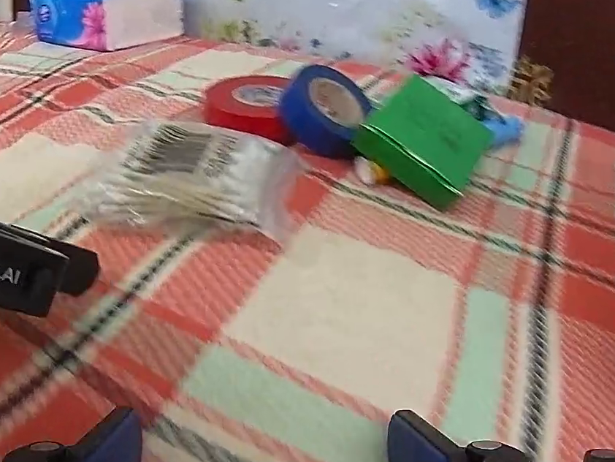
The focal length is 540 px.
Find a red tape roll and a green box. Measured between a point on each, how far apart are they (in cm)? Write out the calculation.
Red tape roll: pixel (244, 105), depth ≈ 30.7 cm
Green box: pixel (422, 138), depth ≈ 25.8 cm
Difference in the image plane ≈ 9.8 cm
Depth difference = 30.7 - 25.8 = 4.9 cm
Distance = √(difference in the image plane² + depth difference²) = √(9.8² + 4.9²) = 11.0 cm
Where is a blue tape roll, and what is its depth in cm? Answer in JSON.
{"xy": [325, 105], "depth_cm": 28.5}
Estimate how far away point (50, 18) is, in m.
0.467
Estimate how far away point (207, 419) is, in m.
0.158
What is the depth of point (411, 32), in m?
0.419
